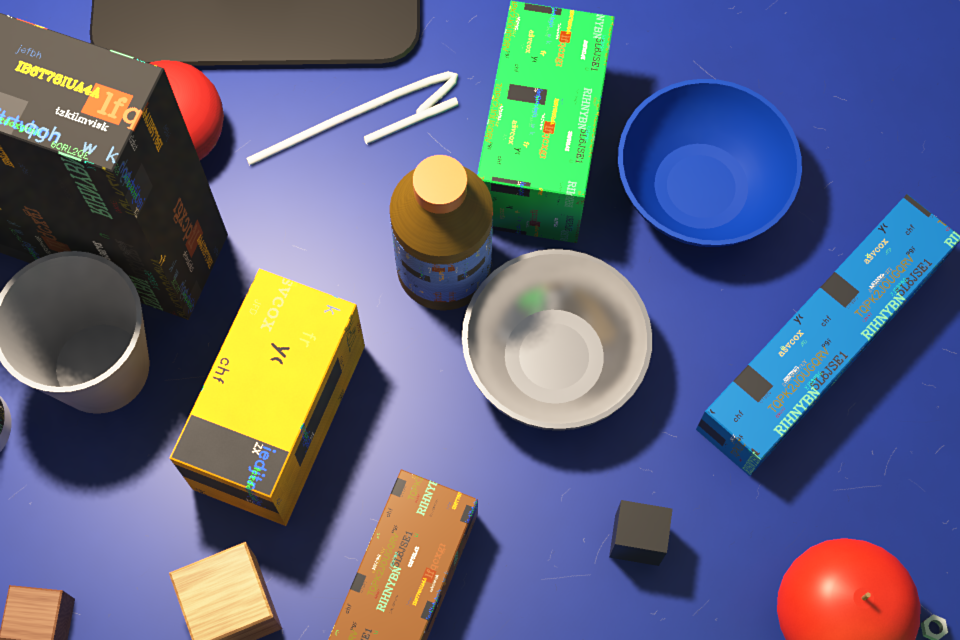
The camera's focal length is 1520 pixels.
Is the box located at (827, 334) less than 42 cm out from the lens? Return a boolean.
false

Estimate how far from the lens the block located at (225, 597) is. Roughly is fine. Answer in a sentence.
The photo places the block located at (225, 597) at a depth of 85 cm.

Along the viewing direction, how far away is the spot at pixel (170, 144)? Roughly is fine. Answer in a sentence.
The photo places the spot at pixel (170, 144) at a depth of 81 cm.

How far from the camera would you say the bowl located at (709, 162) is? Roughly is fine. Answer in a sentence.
In this image, the depth of the bowl located at (709, 162) is roughly 98 cm.

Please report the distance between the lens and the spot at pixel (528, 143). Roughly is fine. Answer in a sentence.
From the viewpoint of this photo, the spot at pixel (528, 143) is 91 cm away.

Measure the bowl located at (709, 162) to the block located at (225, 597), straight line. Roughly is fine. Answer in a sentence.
The vector from the bowl located at (709, 162) to the block located at (225, 597) has a length of 41 cm.

